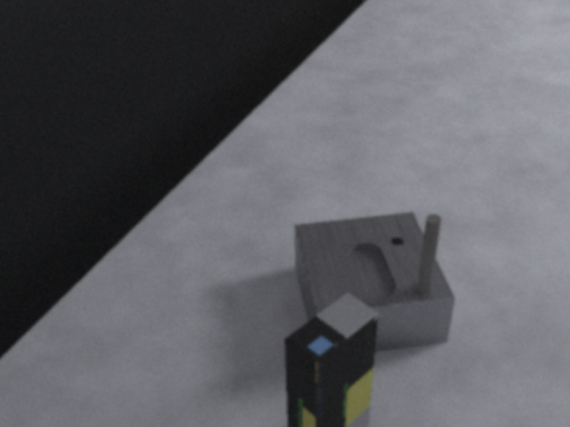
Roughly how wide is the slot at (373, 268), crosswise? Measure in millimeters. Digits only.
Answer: 22
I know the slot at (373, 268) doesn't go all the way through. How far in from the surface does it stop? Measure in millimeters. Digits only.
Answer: 6
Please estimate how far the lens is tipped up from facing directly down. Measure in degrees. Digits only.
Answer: 53
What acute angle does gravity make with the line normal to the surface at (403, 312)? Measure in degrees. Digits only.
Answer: 89
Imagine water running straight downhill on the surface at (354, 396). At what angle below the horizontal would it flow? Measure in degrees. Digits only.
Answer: 90
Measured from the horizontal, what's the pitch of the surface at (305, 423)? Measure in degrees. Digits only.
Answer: 90
